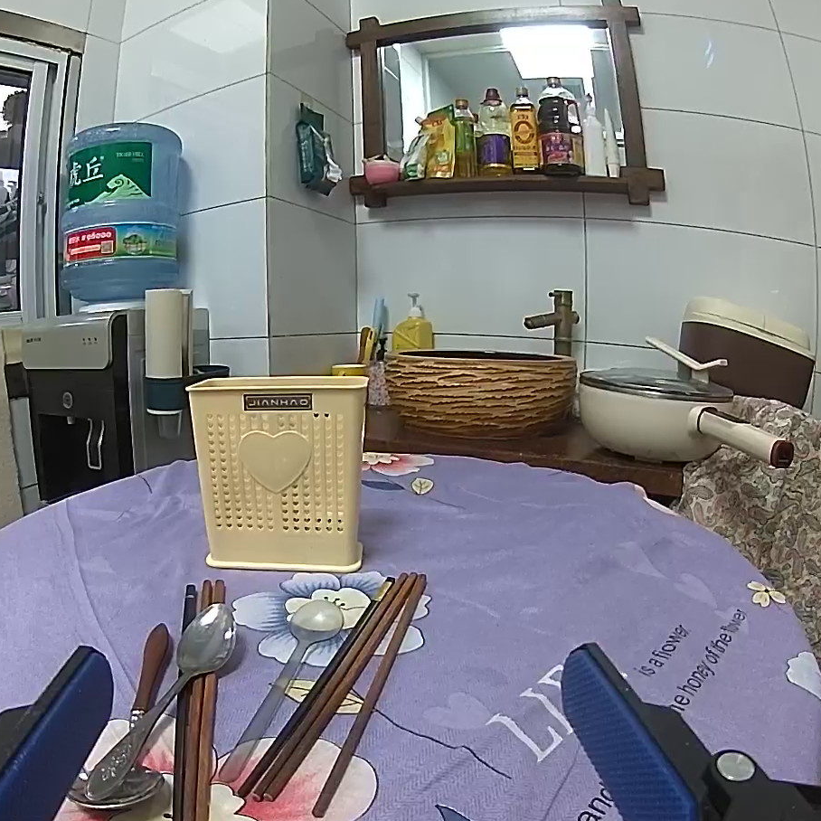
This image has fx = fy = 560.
Q1. If someone blew on the cream utensil holder at [277, 444] from the side facing away from the middle of the photo, which way would it drift in the image, right or left?
A1. Right

Q2. Would turning the camera to the right make the cream utensil holder at [277, 444] drift toward the edge of the frame?
A2. Yes

